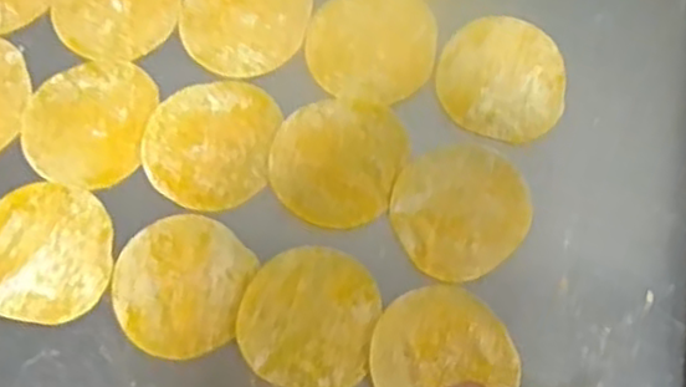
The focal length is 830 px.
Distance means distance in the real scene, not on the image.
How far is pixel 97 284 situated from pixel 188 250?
5.4cm

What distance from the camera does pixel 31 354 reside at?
0.489 meters

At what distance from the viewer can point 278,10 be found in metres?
0.549

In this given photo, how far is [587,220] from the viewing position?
0.486 metres

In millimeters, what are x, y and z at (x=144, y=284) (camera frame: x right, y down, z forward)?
(-113, 53, 497)

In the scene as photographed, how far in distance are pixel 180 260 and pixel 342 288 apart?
9.6 cm

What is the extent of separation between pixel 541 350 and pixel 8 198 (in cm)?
32.6

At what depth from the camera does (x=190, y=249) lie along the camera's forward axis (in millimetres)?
502

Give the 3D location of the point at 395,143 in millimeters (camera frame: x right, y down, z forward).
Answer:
(33, -30, 511)

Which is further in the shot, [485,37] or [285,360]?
[485,37]

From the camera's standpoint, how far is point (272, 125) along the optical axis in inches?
20.54

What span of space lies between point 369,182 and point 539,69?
0.131 metres

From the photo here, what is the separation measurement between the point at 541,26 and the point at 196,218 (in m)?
0.248

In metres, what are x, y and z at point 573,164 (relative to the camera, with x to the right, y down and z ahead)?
(0.141, -0.017, 0.498)

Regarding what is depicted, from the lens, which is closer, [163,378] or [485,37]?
[163,378]

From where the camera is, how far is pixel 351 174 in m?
0.507

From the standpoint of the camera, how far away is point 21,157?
0.529m

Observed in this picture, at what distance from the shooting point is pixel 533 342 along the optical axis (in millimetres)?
469

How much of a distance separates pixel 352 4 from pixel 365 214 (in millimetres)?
142

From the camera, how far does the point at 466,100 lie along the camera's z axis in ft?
1.694
